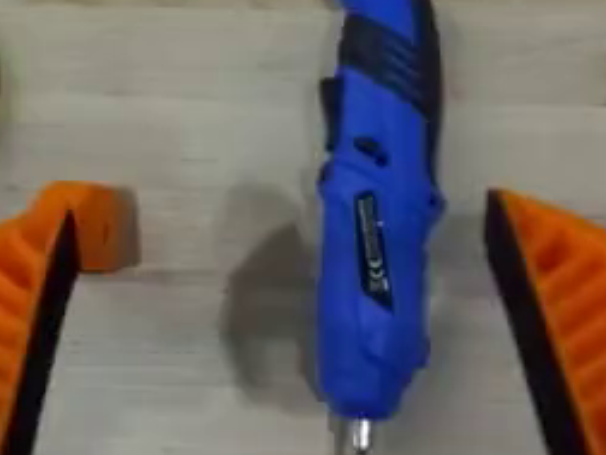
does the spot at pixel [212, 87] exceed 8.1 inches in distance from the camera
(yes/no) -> Yes.
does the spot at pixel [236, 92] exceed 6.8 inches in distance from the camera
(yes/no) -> Yes.
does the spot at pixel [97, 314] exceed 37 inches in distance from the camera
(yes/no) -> No.
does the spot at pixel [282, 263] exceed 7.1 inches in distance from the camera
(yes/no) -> Yes.
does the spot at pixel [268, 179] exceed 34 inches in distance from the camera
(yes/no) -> No.
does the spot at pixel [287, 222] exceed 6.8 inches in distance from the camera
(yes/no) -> Yes.
